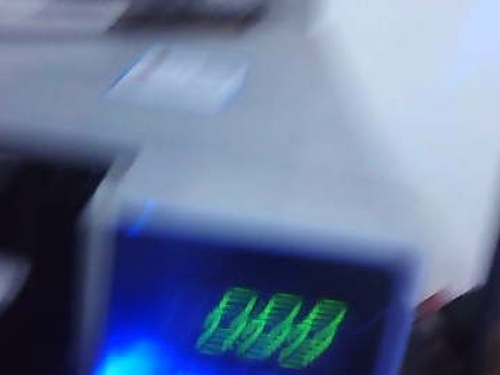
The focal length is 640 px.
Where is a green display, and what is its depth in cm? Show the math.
Position in the image: (254, 330)
Endpoints: (206, 319), (332, 337)
Span in the image = √((332 − 206)² + (337 − 319)²) = 127 px
Actual span ≈ 3.2 cm
Distance = focal length × actual span / span in the image = 640 × 3.2 / 127 = 16.1 cm
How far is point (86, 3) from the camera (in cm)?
29.6
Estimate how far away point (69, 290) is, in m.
0.15
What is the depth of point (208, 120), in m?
0.21
